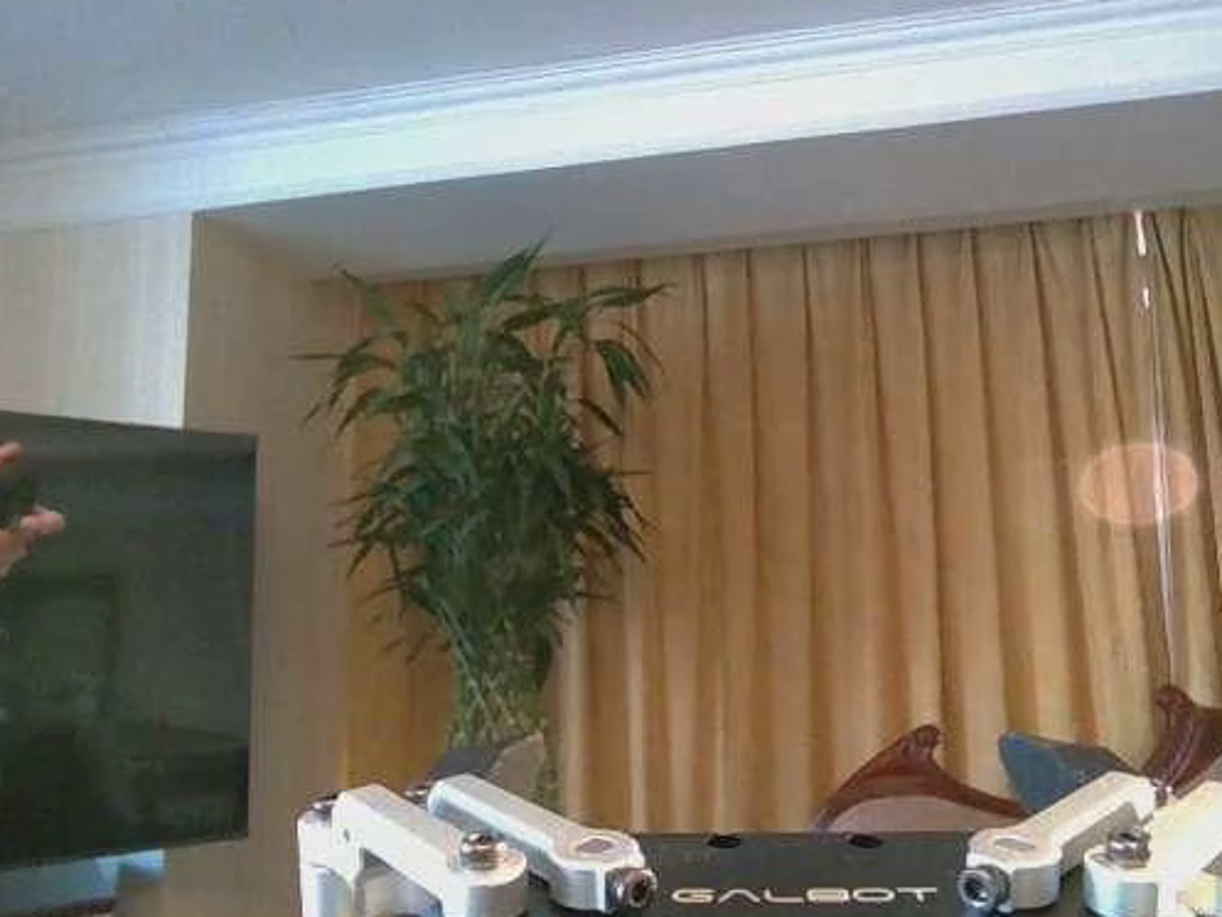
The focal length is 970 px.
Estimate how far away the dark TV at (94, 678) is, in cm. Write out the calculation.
True span ≈ 92.7 cm
Endpoints: (94, 421), (94, 854)
Span in pixels = 854 - 421 = 433 px
Distance = focal length · true span / span in pixels = 970 · 92.7 / 433 = 207.7 cm
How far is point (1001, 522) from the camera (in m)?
2.828
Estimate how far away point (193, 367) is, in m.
2.482
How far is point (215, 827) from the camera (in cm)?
215.1
